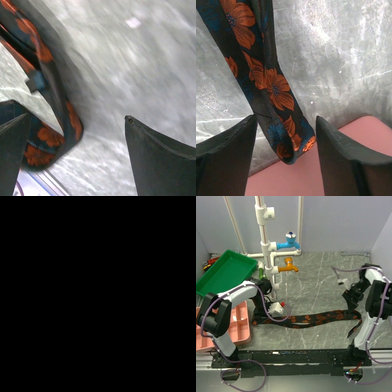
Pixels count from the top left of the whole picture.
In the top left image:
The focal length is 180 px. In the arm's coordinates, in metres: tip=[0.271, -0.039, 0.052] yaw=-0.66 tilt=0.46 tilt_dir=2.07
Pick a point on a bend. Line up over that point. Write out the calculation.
Bend: pixel (70, 126)
Where the gripper would land: (95, 89)
Offset right in the image ≈ -0.020 m
Offset up in the image ≈ -0.041 m
Image right, in the arm's axes = (cos(yaw), sin(yaw)) = (cos(-0.66), sin(-0.66)) = (0.790, -0.613)
Image up, in the arm's axes = (-sin(yaw), cos(yaw)) = (0.613, 0.790)
Move = offset right × image right + offset up × image up = -0.020 × (0.790, -0.613) + (-0.041) × (0.613, 0.790) = (-0.041, -0.020) m
New position = tip + move = (0.271, -0.039) + (-0.041, -0.020) = (0.230, -0.059) m
Distance to move = √((-0.041)² + (-0.020)²) = 0.046 m
Lined up before the move (within 0.02 m)? 0.046 ≥ 0.02, so no
